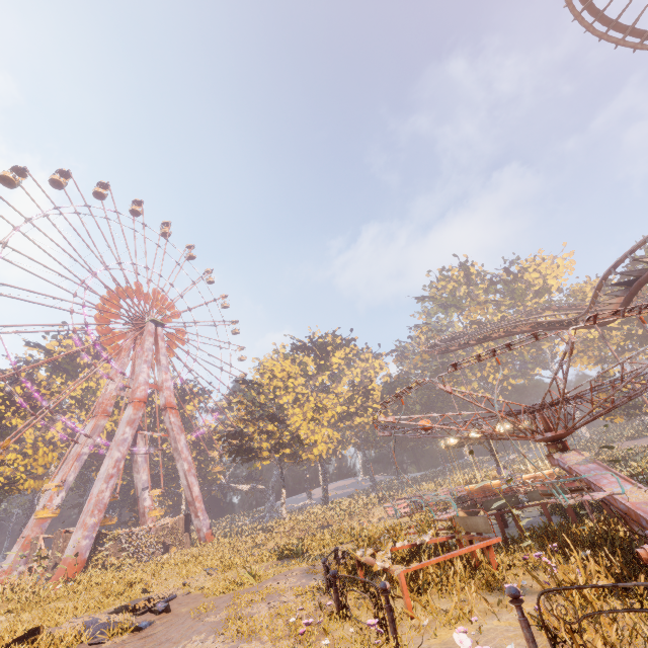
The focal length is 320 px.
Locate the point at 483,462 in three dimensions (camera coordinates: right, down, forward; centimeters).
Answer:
(3621, 3138, 7356)

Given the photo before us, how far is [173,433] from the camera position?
3822 cm

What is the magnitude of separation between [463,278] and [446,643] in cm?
7379

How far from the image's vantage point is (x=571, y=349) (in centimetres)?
602

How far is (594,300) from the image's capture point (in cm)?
1830

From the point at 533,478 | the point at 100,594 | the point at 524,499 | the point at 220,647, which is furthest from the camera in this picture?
the point at 533,478

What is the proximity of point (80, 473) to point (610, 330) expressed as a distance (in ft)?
346

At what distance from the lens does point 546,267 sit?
56.6 meters

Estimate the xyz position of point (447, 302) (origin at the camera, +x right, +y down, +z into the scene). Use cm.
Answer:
(2596, -459, 6838)

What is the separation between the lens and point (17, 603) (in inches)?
667

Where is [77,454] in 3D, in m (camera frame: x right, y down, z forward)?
(-23.29, 12.29, 30.61)

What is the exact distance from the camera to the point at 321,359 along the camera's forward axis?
59.2 meters

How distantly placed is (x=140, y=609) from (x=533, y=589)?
1371 cm

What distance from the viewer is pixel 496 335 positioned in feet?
102

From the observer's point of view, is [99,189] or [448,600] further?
[99,189]

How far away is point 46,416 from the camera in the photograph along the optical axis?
52781 mm

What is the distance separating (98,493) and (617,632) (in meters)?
35.3

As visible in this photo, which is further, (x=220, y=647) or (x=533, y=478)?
(x=533, y=478)

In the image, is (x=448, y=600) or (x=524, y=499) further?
(x=524, y=499)

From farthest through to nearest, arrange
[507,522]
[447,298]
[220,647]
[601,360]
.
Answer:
[447,298], [601,360], [507,522], [220,647]

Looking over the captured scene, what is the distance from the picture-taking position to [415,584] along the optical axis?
24.3 feet

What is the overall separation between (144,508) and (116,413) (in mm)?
30758

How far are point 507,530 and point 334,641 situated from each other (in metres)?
11.3
